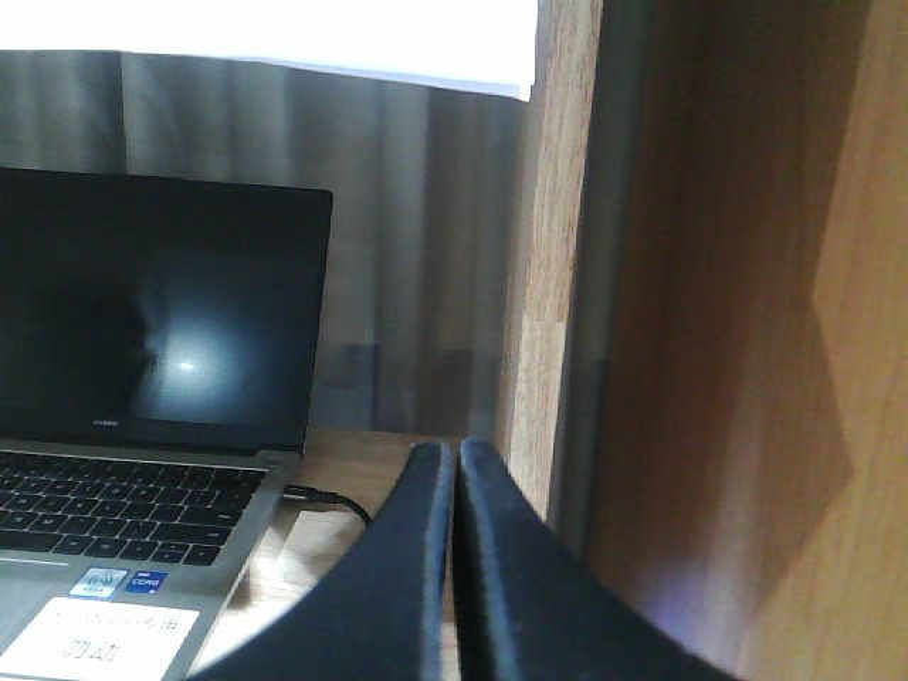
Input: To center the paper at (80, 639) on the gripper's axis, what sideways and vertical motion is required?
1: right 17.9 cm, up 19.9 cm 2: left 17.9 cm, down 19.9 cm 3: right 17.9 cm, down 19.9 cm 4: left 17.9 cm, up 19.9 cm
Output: 2
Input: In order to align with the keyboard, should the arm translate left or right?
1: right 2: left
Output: 2
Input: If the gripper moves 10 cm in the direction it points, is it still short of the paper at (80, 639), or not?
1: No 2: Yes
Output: 2
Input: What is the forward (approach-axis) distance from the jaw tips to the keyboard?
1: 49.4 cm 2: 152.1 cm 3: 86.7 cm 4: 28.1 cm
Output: 4
